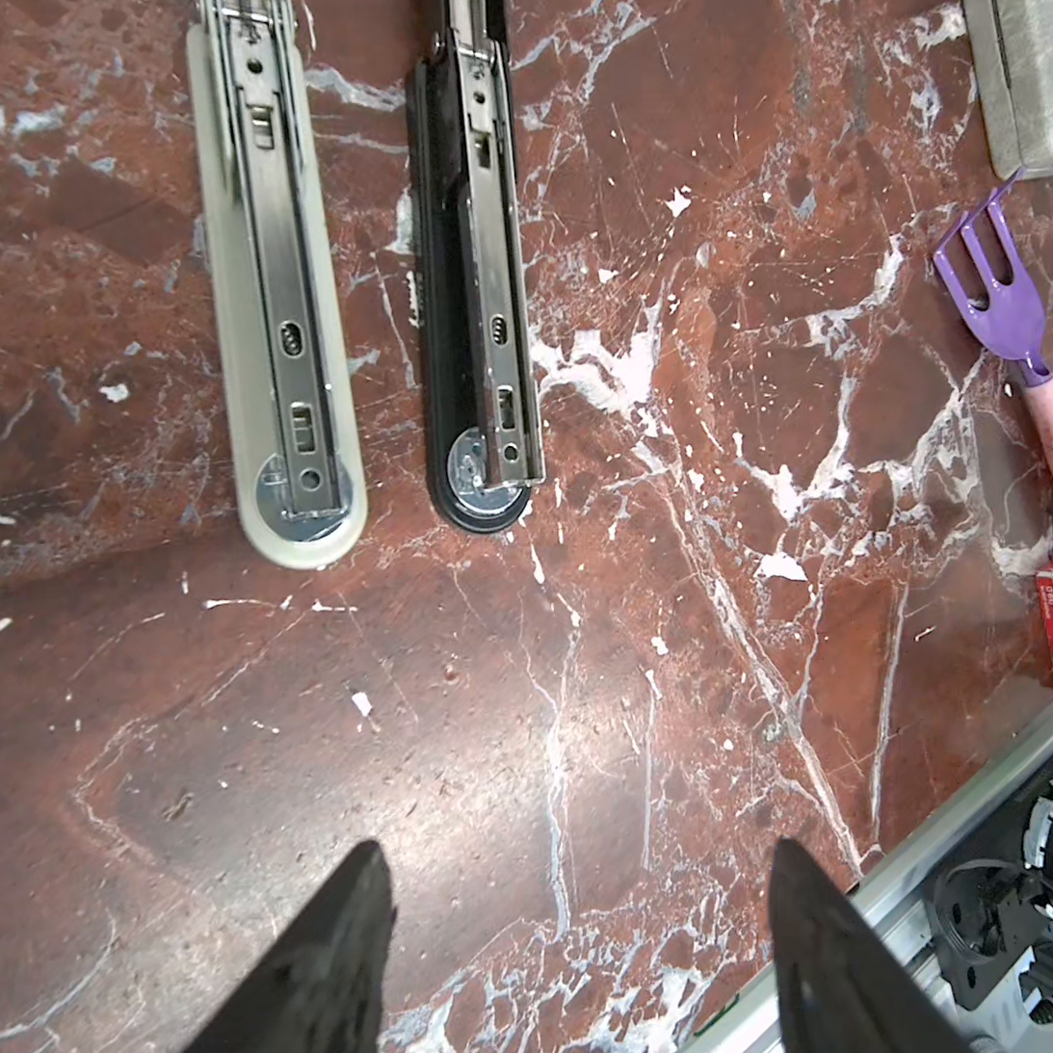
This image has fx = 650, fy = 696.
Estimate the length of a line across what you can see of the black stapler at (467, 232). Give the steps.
Actual size ≈ 3.7 cm
Opposite edges: (414, 237), (517, 228)
Apparent size = sqrt((517 - 414)^2 + (237 - 228)^2) = 103 px
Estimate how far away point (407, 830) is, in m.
0.221
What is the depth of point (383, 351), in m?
0.221
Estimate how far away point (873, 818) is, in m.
0.322
